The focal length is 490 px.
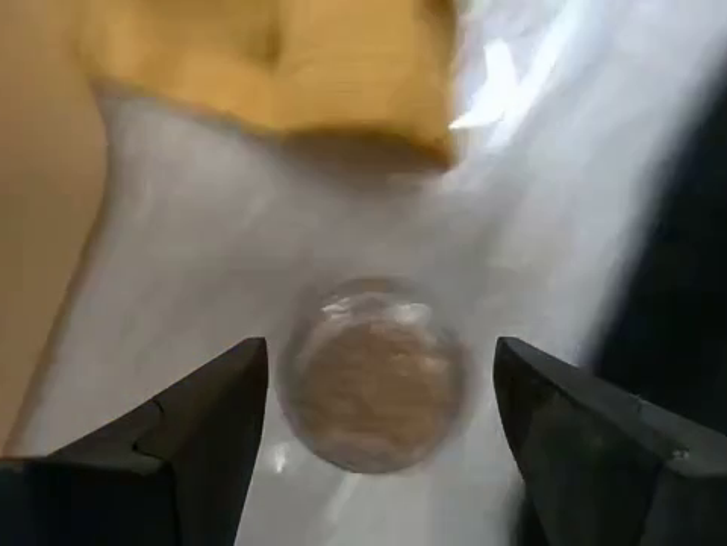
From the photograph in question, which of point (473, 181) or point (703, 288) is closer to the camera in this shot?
point (703, 288)

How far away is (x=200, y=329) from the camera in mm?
151

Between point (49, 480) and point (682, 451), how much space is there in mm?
69

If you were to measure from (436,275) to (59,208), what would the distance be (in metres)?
0.117

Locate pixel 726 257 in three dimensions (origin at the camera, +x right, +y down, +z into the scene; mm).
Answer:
(89, -4, 124)

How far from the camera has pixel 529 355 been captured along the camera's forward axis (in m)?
0.095

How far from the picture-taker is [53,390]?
0.153 m

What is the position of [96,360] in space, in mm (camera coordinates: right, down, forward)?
(-85, 28, 152)

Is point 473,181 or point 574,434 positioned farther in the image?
point 473,181

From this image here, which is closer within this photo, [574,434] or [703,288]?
[574,434]

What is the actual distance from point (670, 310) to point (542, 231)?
3.9cm

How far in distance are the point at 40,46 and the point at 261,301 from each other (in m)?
0.099

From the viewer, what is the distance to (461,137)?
0.146 meters

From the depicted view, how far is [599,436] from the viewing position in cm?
7.1

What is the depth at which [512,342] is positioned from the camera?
0.341ft

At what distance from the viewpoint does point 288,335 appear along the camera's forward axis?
0.151m

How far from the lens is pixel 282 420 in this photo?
15.5 cm

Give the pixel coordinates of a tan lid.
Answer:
[373,376]
